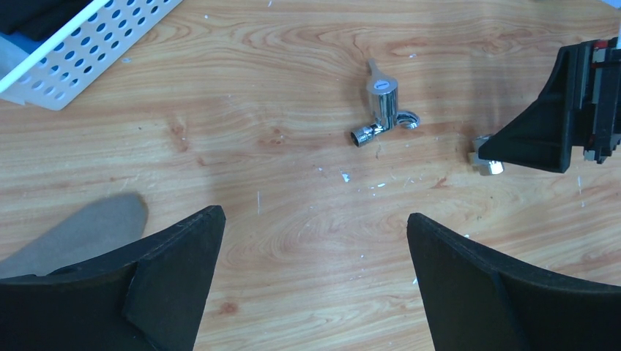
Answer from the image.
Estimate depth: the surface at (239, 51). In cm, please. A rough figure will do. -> ~31 centimetres
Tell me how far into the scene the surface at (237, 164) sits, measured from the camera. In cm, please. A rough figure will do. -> ~31 centimetres
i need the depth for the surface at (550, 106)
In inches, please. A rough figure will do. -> ~10 inches
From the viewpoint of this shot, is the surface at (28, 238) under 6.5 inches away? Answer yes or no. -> No
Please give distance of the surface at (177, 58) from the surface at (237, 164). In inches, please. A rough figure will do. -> ~4 inches
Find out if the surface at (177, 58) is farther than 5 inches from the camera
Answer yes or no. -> Yes
